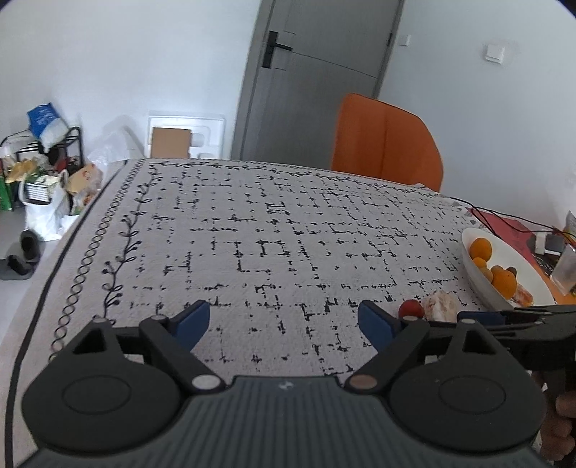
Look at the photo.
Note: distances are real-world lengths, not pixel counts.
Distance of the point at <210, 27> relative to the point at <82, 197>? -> 1200 mm.
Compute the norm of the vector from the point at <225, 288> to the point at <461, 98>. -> 1340 mm.
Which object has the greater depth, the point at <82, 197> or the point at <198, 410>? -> The point at <82, 197>.
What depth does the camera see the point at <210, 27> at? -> 1091 mm.
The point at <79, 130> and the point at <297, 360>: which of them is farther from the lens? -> The point at <79, 130>.
